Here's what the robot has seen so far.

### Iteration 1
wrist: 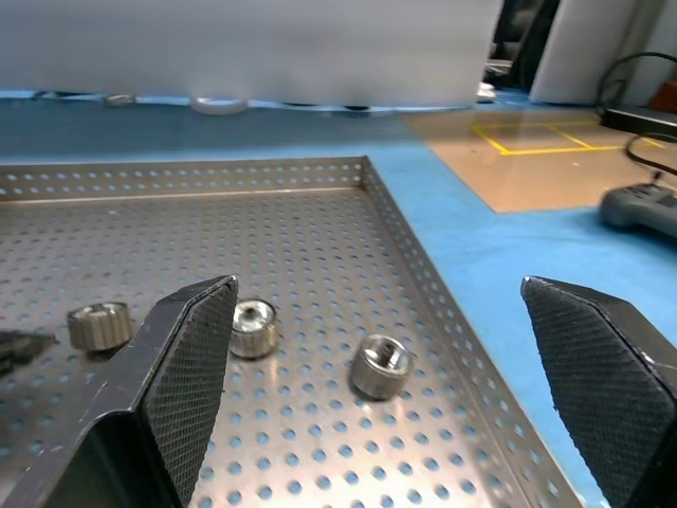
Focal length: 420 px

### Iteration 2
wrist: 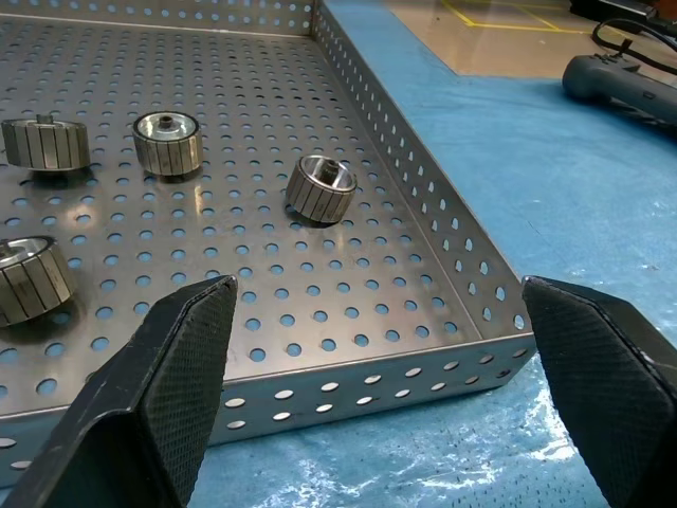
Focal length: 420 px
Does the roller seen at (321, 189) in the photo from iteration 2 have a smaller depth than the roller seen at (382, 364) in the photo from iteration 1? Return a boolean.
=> True
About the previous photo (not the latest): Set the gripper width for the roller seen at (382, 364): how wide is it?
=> 3.4cm
